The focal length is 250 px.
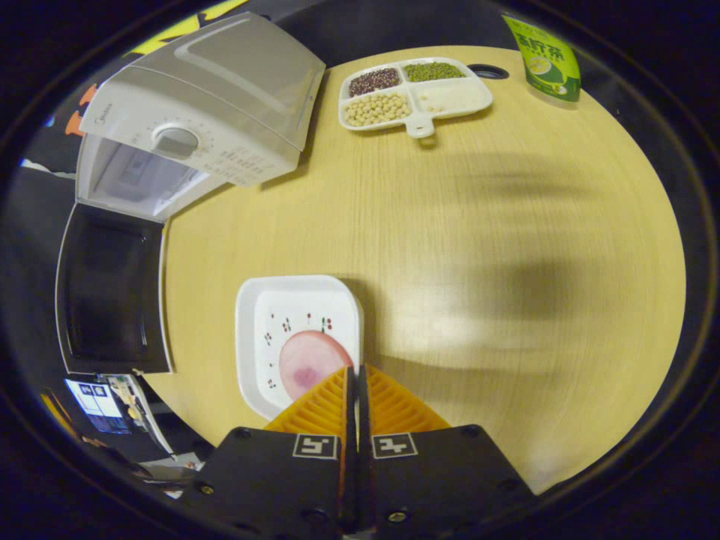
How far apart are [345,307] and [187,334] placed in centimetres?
32.1

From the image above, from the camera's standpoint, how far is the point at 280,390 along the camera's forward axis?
0.187 metres

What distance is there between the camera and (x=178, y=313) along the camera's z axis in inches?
12.90

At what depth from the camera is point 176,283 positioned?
33.9 centimetres

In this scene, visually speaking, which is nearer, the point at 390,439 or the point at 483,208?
the point at 390,439

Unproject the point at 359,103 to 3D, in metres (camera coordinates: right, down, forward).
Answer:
(0.003, -0.205, 0.201)

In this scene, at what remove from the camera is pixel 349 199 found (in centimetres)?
19.9

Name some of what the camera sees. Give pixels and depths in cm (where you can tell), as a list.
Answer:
- white microwave (202, 112)
- green-labelled bottle (545, 64)
- white square plate (286, 322): 19.5 cm
- round wooden table (503, 226): 14.1 cm

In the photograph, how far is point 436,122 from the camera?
172 millimetres

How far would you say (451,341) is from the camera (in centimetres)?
14.6

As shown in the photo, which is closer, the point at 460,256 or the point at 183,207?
the point at 460,256

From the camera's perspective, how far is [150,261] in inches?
14.13

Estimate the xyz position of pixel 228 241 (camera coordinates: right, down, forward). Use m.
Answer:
(-0.169, -0.043, 0.273)

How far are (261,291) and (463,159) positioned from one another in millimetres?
224

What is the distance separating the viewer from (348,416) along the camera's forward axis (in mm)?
88

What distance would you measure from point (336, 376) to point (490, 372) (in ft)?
0.333

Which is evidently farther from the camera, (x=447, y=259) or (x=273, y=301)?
(x=273, y=301)

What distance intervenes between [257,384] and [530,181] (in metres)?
0.318
